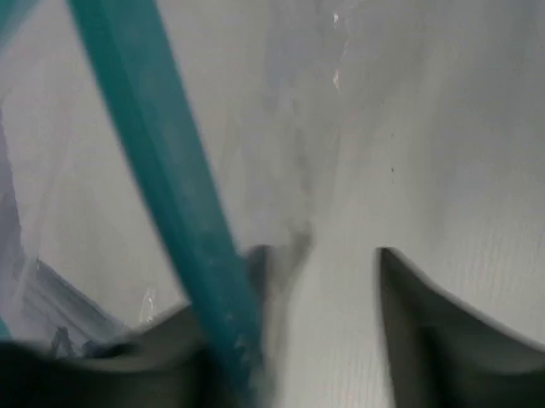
Input: Determine whether the point at (418,305) is positioned farther from the camera than the point at (474,188). Answer yes or no.
Output: No.
Input: In this image, is the point at (332,168) over 400 mm away from the camera? Answer yes or no.
Output: No.
Input: Estimate the distance from the camera to the point at (394,108). A rough figure will do.
Output: Close to 218 mm.
Input: Ranking the point at (338,61) and the point at (124,236) by distance from the camera, which comes out farther?
Output: The point at (124,236) is the more distant one.
Input: Looking at this photo, what's the depth of the point at (439,134)? A rough figure will do.
Output: It's roughly 205 mm from the lens.
